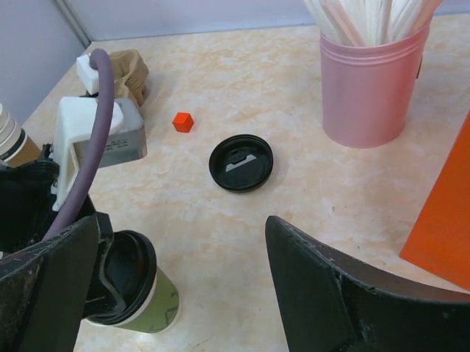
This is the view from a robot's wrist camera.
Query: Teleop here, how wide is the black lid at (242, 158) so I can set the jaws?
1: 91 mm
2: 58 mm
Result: 1
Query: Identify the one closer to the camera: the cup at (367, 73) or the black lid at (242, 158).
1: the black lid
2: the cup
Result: 2
